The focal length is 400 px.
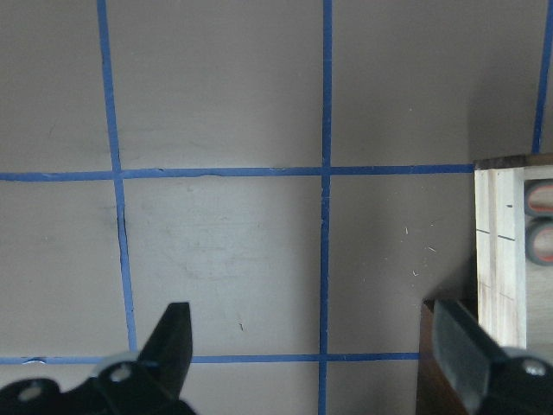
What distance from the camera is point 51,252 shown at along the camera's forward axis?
18.79 inches

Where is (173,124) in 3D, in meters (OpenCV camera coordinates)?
(-0.123, -0.092, 0.449)

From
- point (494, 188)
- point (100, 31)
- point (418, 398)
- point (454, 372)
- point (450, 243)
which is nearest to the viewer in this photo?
point (454, 372)

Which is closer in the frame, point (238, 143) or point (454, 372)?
point (454, 372)

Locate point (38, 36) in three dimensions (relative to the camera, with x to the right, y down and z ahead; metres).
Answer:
(-0.261, -0.181, 0.428)

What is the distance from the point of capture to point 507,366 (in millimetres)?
97

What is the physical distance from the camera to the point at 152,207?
18.41 inches

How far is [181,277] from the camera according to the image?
0.486 m

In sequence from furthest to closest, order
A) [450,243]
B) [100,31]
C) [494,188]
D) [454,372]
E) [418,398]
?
[418,398]
[450,243]
[100,31]
[494,188]
[454,372]

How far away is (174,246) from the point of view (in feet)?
1.567

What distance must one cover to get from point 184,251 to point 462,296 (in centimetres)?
34.1

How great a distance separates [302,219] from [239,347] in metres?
0.183

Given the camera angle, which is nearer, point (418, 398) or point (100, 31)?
point (100, 31)

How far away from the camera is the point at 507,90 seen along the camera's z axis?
44.4 cm

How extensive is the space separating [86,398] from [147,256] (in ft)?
1.342

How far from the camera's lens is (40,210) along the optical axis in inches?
18.37

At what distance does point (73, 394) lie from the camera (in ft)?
0.297

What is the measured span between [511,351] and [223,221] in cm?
39.1

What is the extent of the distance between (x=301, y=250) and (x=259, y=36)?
243 mm

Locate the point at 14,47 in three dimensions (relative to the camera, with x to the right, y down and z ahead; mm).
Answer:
(-288, -171, 430)

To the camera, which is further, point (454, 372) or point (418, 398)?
point (418, 398)

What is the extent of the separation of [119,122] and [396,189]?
321 millimetres

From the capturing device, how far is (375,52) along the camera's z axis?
0.436 metres
